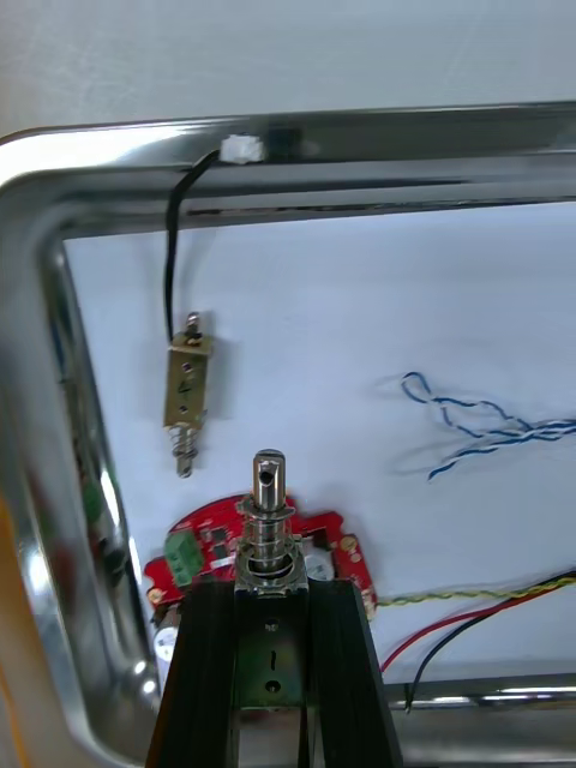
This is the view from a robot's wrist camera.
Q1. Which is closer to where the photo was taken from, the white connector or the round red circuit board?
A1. The white connector.

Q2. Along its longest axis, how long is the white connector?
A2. About 1.1 cm.

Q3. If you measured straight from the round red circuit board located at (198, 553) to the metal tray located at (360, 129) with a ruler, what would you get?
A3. About 15.9 cm.

